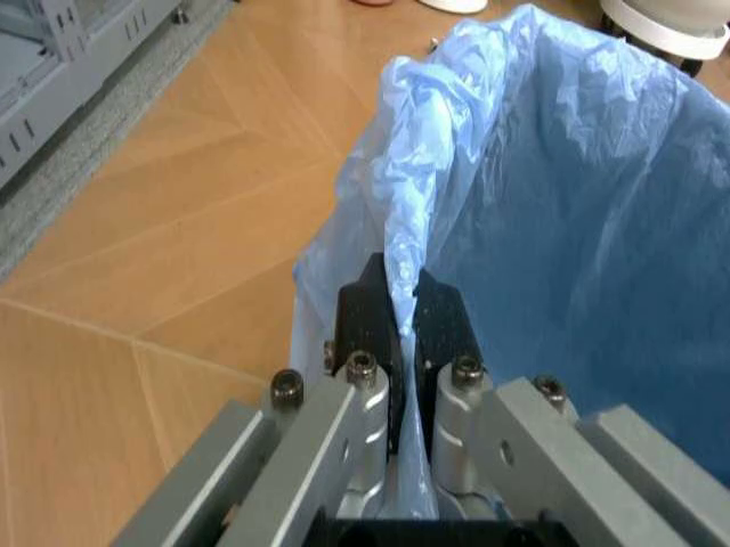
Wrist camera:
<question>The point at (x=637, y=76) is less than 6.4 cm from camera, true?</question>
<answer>no</answer>
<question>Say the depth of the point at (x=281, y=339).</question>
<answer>The camera is 51.6 cm from the point at (x=281, y=339).</answer>
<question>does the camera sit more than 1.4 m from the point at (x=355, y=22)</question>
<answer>no</answer>
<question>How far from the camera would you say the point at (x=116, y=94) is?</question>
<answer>Roughly 75.0 cm from the viewpoint.</answer>
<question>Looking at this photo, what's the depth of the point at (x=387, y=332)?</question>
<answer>I'd say 9.9 cm.</answer>
